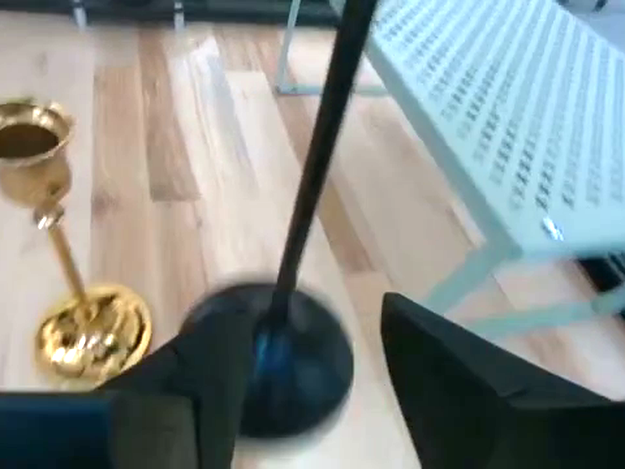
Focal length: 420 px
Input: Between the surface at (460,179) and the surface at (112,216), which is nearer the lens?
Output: The surface at (460,179)
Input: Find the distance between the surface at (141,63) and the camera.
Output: 42.3cm
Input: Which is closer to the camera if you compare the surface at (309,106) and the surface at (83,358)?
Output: The surface at (83,358)
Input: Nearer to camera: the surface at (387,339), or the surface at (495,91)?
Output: The surface at (387,339)
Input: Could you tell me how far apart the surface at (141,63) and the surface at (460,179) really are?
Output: 36.1cm
